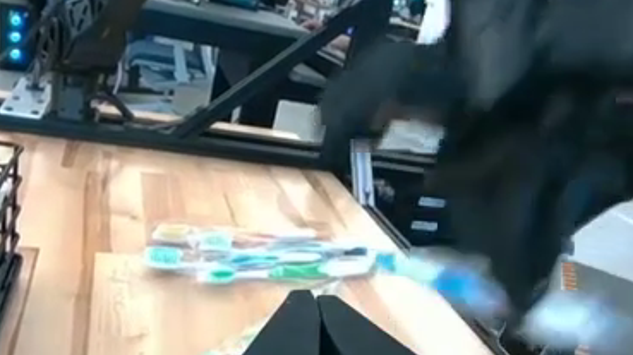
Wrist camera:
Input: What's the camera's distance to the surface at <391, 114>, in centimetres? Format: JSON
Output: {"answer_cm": 24.1}
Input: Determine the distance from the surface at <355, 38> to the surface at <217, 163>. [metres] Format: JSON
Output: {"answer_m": 0.257}
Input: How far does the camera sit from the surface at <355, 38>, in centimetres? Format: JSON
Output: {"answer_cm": 78.5}
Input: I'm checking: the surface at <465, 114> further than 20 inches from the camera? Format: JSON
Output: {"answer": false}
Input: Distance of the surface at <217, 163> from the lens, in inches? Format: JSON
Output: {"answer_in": 28.7}
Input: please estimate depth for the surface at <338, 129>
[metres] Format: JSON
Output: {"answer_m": 0.249}
